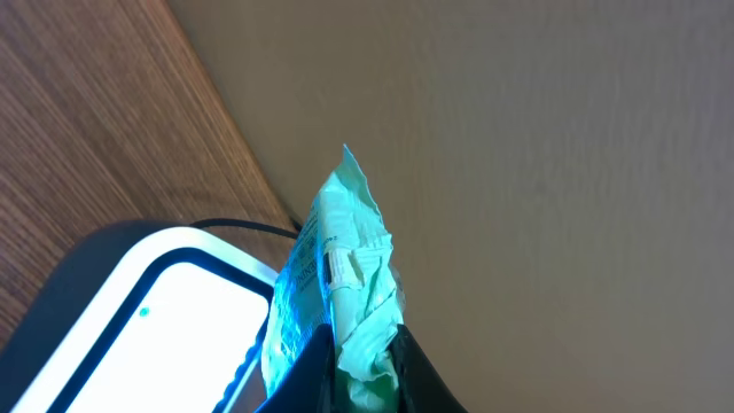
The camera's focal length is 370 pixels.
Which is closer: the surface at (333, 147), the surface at (479, 82)?
[A] the surface at (333, 147) [B] the surface at (479, 82)
B
Is the surface at (168, 216) at less than 40 centimetres from the camera?
[A] Yes [B] No
A
Does the surface at (361, 45) or the surface at (538, 347) sit farther from the camera?
[A] the surface at (538, 347) [B] the surface at (361, 45)
A
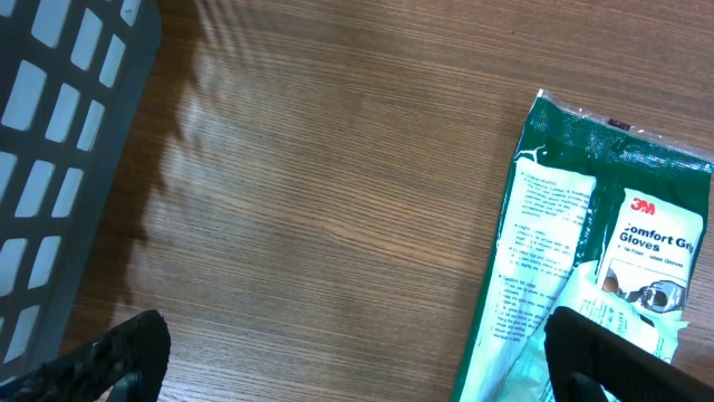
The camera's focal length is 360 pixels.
Which is closer: the surface at (88, 159), the surface at (278, 344)?
[A] the surface at (278, 344) [B] the surface at (88, 159)
B
Is the surface at (565, 170) at less than 11 centimetres from the camera?
[A] No [B] Yes
A
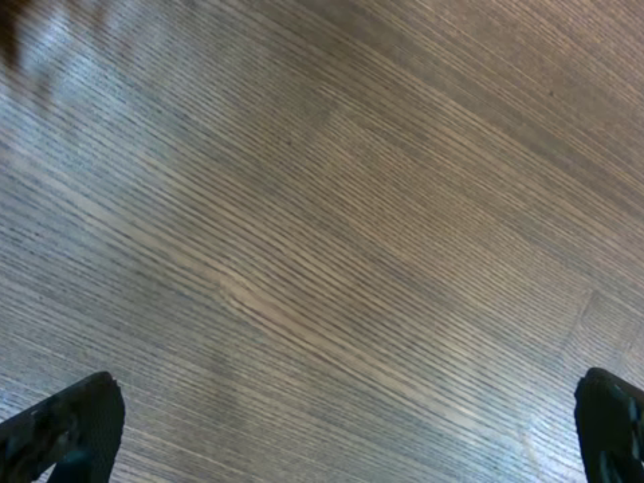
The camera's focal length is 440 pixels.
Which is closer: the surface at (87, 230), the surface at (585, 329)?
[A] the surface at (87, 230) [B] the surface at (585, 329)
A
Is the surface at (294, 454) at less than 50 centimetres from the camera?
[A] No [B] Yes
B
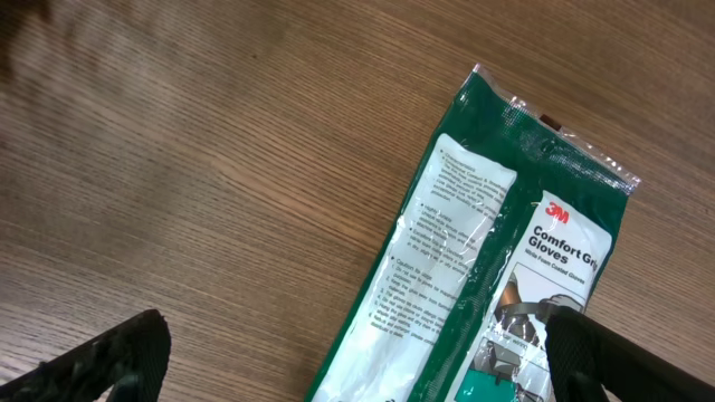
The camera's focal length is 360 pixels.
Is the surface at (516, 204) at less than 11 centimetres from the camera?
[A] No [B] Yes
A
